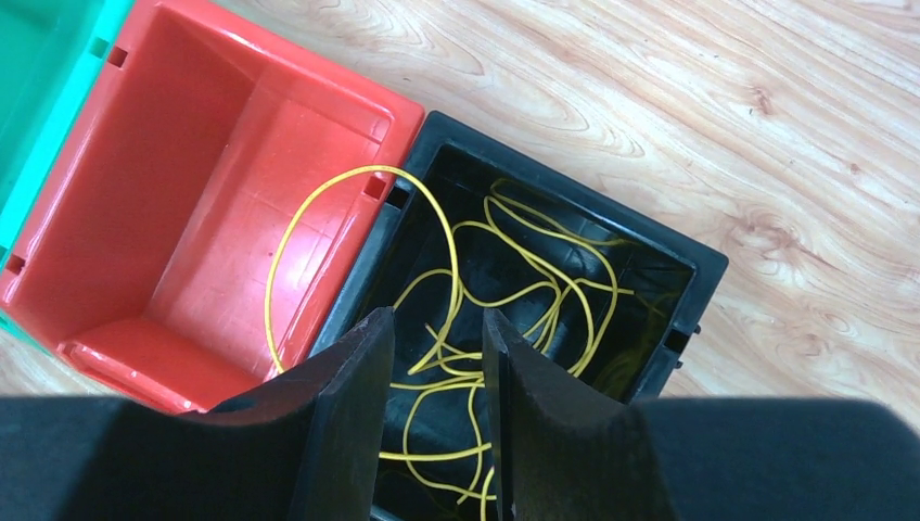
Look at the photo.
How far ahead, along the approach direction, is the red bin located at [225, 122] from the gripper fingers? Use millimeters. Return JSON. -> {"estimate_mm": 129}
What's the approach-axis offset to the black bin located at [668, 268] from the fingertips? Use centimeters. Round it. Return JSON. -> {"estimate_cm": 3}
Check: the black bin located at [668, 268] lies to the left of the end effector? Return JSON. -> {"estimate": false}
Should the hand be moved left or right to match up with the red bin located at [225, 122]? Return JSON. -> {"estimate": "left"}
